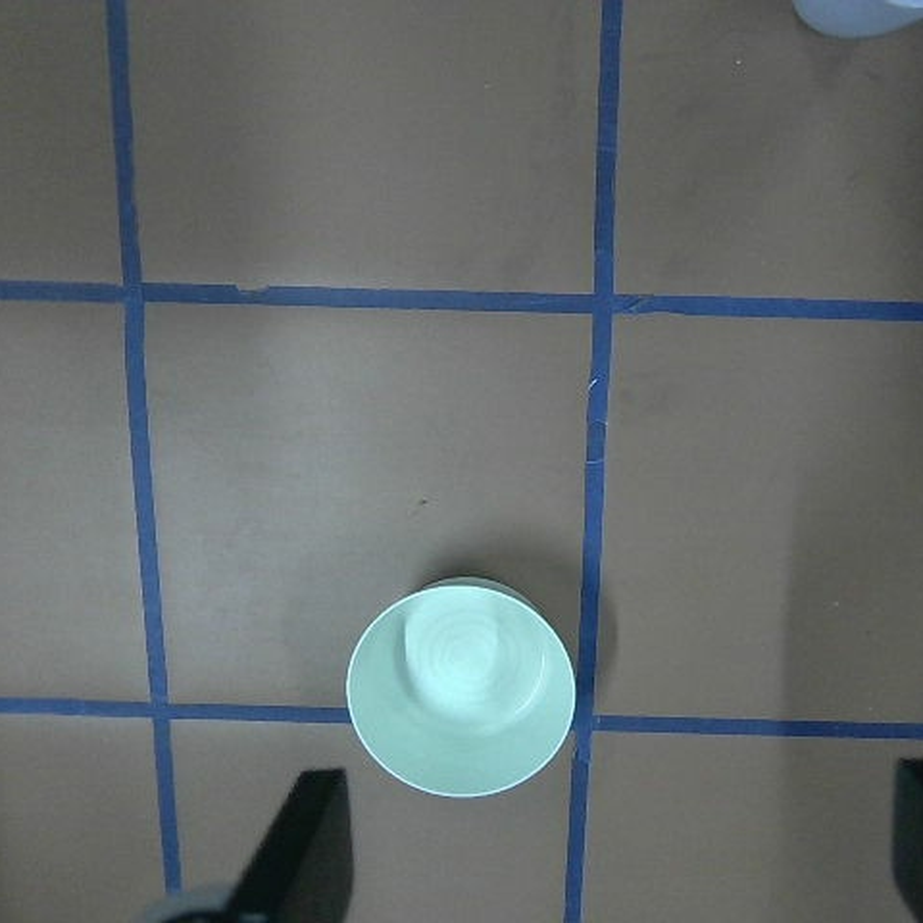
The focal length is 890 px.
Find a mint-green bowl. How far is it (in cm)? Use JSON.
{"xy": [458, 681], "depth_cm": 51.1}
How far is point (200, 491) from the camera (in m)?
0.49
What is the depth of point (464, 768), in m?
0.49
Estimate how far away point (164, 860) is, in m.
0.54
